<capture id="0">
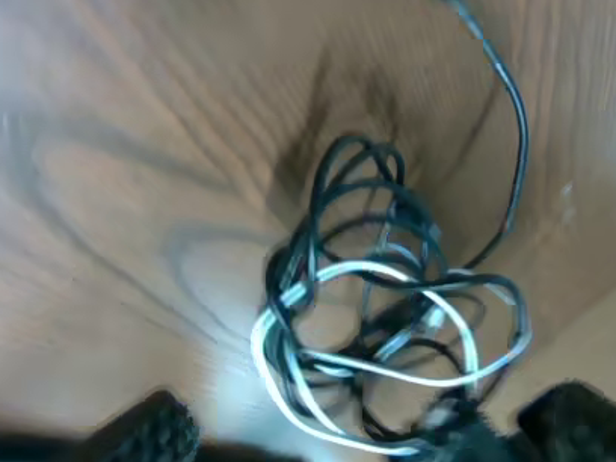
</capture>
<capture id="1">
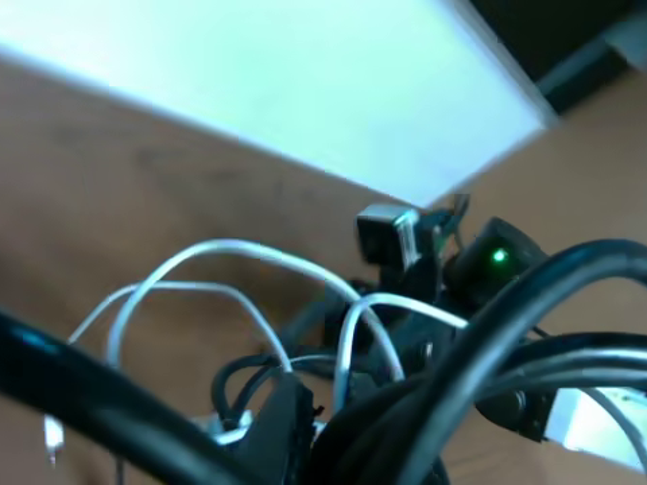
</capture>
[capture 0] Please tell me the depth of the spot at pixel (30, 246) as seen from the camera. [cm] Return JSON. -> {"answer_cm": 23.5}
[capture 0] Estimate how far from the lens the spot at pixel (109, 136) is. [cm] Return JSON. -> {"answer_cm": 21.6}
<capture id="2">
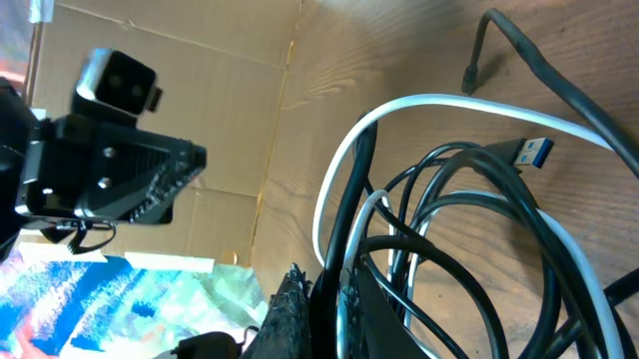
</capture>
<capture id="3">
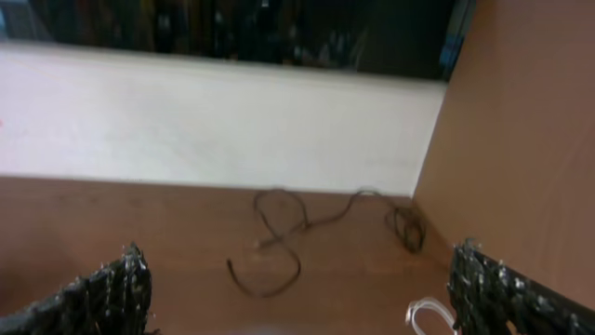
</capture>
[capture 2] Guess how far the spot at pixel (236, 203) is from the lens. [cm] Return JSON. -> {"answer_cm": 93.8}
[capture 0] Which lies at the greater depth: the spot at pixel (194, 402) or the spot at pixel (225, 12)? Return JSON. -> {"answer": "spot at pixel (194, 402)"}
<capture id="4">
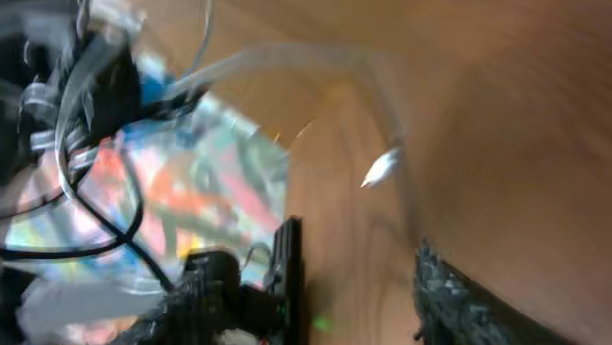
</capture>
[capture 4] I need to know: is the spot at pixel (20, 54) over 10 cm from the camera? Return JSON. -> {"answer": true}
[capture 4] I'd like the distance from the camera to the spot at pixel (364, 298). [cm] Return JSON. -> {"answer_cm": 39.5}
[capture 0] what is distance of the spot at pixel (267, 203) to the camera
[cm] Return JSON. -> {"answer_cm": 28.4}
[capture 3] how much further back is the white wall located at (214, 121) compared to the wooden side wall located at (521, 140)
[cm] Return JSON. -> {"answer_cm": 23.4}
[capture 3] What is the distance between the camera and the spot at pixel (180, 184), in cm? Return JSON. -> {"answer_cm": 96.1}
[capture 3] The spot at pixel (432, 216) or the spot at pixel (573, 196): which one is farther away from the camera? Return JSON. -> {"answer": "spot at pixel (432, 216)"}
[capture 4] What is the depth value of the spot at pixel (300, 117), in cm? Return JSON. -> {"answer_cm": 91.9}
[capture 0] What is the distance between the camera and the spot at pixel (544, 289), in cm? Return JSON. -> {"answer_cm": 64.8}
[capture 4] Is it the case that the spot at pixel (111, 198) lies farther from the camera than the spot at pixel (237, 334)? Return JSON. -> {"answer": true}
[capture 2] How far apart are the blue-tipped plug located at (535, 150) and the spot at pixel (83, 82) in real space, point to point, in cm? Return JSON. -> {"answer_cm": 31.0}
